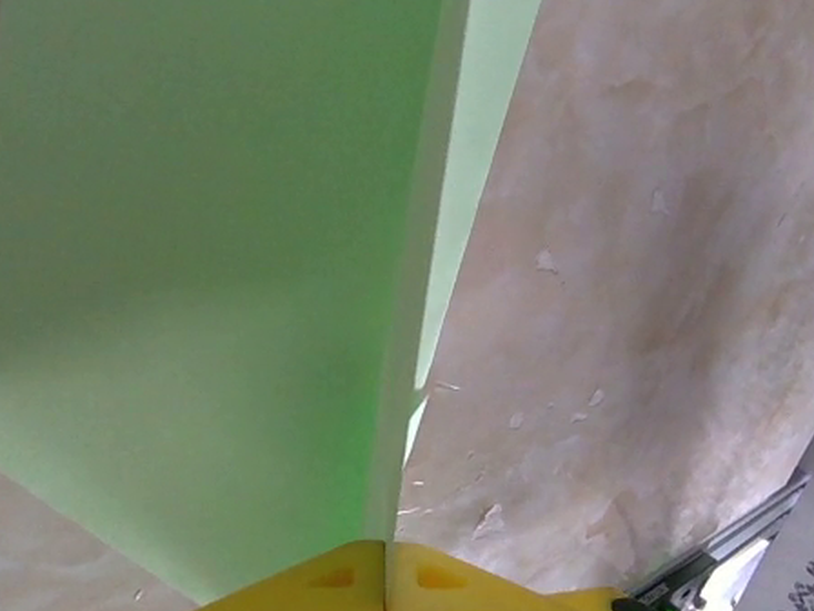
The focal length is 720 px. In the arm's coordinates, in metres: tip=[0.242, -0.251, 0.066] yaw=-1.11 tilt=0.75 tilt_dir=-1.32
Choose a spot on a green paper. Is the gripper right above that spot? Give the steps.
Green paper: pixel (228, 64)
Spot straight below the gripper: (194, 396)
Offset right in the image: about 0.015 m
Offset up in the image: about 0.053 m
Image right, in the arm's axes = (cos(yaw), sin(yaw)) = (cos(-1.11), sin(-1.11)) = (0.445, -0.896)
Image up, in the arm's axes = (-sin(yaw), cos(yaw)) = (0.896, 0.445)
Move = offset right * image right + offset up * image up = 0.015 * (0.445, -0.896) + 0.053 * (0.896, 0.445) = (0.054, 0.010) m
Goal = tip + move = (0.242, -0.251) + (0.054, 0.010) = (0.296, -0.241) m
Length of the move = sqrt(0.054^2 + 0.010^2) = 0.055 m
Lined up (within 0.02 m)? 0.055 >= 0.02, so no
